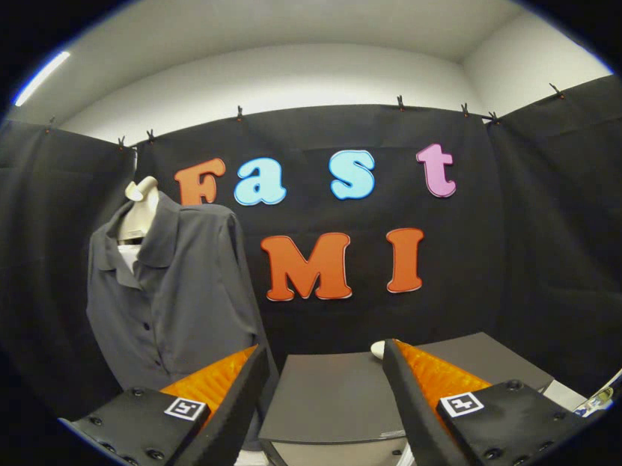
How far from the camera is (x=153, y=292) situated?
1.222ft

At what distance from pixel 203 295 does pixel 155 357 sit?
8.90 inches

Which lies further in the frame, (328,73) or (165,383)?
(328,73)

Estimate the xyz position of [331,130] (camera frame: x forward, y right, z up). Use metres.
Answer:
(1.050, 0.092, 0.562)

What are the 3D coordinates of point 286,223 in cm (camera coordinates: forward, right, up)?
(106.3, -11.0, 5.0)

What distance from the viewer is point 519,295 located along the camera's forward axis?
2.901 ft

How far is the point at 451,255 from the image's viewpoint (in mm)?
986

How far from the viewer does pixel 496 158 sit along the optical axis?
98.4cm

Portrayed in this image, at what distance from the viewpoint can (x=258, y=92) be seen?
1.170 meters

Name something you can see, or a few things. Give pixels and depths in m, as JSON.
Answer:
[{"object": "pale mannequin form", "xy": [141, 211], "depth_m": 0.417}, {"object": "grey worktop", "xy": [336, 399], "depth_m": 0.369}, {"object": "dark grey shirt", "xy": [175, 289], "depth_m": 0.375}]

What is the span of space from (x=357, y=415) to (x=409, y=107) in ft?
4.669

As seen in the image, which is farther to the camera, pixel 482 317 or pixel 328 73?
pixel 328 73

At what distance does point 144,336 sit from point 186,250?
0.815 ft

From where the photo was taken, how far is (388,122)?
102.5cm

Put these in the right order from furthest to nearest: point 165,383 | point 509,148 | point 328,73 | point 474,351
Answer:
point 328,73 → point 509,148 → point 474,351 → point 165,383

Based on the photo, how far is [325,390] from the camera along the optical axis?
404mm

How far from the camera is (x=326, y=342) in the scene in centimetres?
104.2

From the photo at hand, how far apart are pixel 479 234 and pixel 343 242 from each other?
2.258 ft
